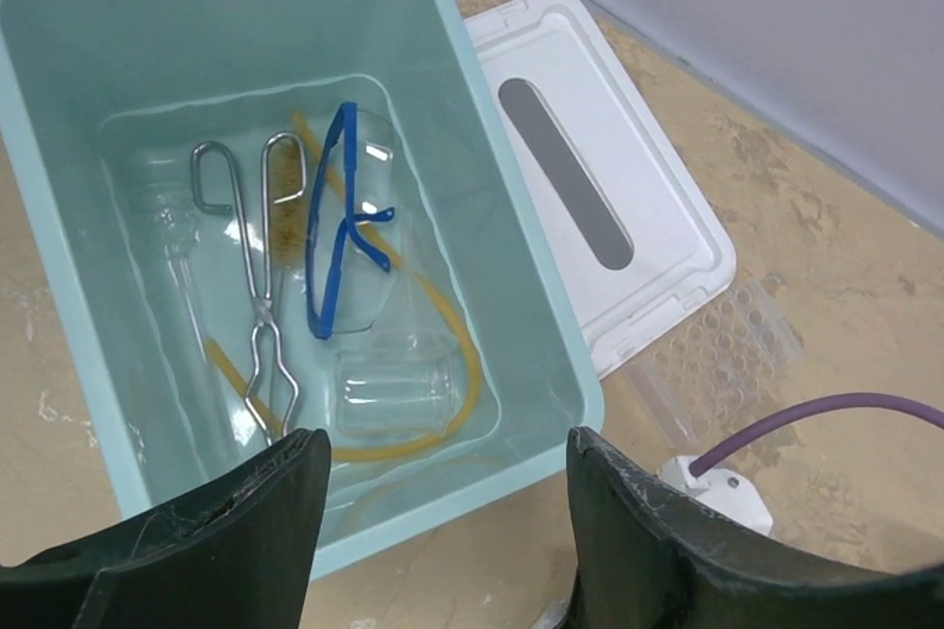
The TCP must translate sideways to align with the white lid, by 14.2 cm to the right.
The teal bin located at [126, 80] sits 30.4 cm from the gripper's fingertips.
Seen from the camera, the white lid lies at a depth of 47.3 cm.
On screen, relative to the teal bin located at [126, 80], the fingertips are lower.
